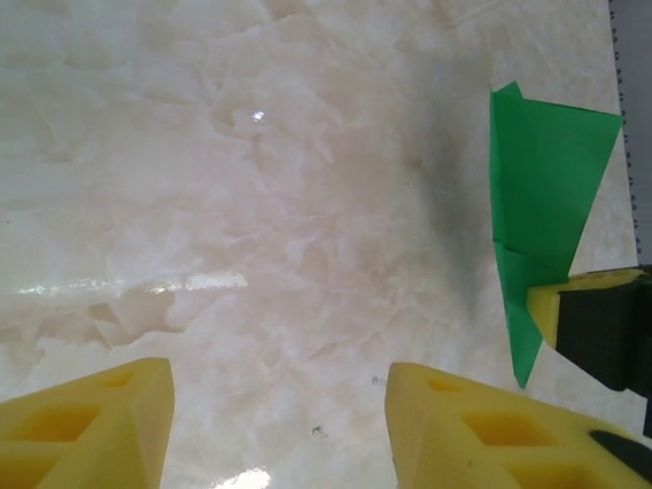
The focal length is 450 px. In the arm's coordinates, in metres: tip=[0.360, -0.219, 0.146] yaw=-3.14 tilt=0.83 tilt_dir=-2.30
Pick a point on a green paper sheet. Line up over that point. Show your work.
Green paper sheet: pixel (551, 149)
Going straight down, the gripper lands at: (103, 323)
Gap right in the picture ≈ 0.221 m
Gap up in the picture ≈ 0.095 m
Picture right, in the arm's axes = (cos(yaw), sin(yaw)) = (cos(-3.14), sin(-3.14)) = (-1.000, -0.002)
Picture up, in the arm's axes = (-sin(yaw), cos(yaw)) = (0.002, -1.000)
Move = gap right × picture right + gap up × picture up = 0.221 × (-1.000, -0.002) + 0.095 × (0.002, -1.000) = (-0.221, -0.095) m
Target = tip + move = (0.360, -0.219) + (-0.221, -0.095) = (0.139, -0.314) m
Length of the move = √((-0.221)² + (-0.095)²) = 0.241 m
Lined up before moving (within 0.02 m)? 0.241 ≥ 0.02, so no
